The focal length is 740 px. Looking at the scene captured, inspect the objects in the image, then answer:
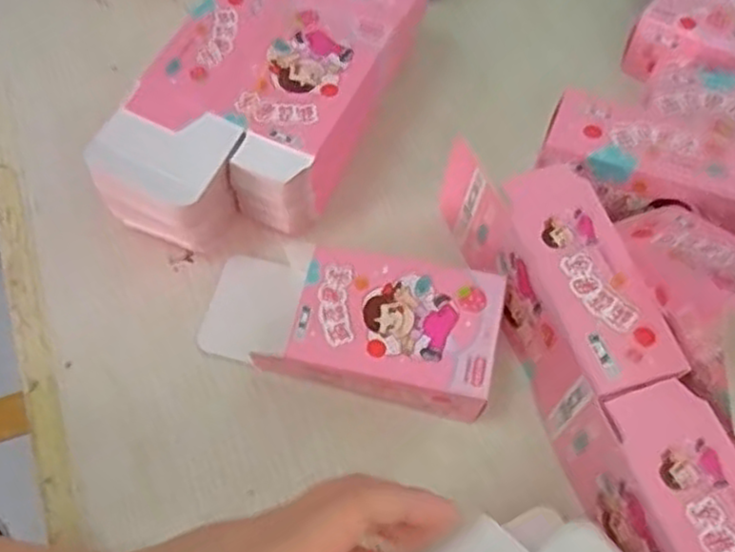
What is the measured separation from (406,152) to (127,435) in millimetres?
255

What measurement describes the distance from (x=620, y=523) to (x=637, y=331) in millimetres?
92

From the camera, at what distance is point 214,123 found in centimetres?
41.4

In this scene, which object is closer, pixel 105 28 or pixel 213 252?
pixel 213 252

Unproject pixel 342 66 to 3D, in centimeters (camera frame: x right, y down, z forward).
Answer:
(-1.6, -12.0, 44.0)

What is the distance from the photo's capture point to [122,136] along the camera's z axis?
40.9 centimetres

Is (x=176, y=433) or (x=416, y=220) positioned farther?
(x=416, y=220)

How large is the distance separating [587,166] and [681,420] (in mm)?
149

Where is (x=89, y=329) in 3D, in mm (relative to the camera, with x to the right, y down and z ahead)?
(-166, 32, 427)

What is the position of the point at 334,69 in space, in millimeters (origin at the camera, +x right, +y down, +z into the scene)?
(-20, -118, 439)

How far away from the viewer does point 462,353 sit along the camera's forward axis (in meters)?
0.38

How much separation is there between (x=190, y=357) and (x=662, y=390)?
0.808 feet

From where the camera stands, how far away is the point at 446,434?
406 mm

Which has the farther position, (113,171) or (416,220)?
(416,220)

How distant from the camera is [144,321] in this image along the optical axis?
0.43m

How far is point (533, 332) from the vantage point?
40.2cm

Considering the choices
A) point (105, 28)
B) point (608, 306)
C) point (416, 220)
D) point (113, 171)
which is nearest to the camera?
point (608, 306)

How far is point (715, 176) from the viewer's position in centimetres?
40.4

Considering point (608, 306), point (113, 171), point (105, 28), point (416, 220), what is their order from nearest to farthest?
point (608, 306), point (113, 171), point (416, 220), point (105, 28)

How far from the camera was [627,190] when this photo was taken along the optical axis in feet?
1.37

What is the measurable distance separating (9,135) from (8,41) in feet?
0.32

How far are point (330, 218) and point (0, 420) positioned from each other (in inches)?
37.05

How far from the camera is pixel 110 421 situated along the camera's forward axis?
39.7cm
